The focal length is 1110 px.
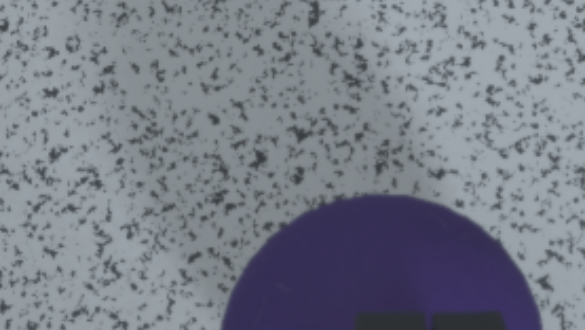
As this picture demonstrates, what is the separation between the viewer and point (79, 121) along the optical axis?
0.184 metres

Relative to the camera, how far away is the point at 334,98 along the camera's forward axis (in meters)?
0.176

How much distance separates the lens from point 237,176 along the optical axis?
0.176 meters

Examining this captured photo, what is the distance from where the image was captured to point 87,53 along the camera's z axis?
0.187m

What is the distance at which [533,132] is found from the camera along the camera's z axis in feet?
0.552

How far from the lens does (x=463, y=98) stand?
0.564 ft
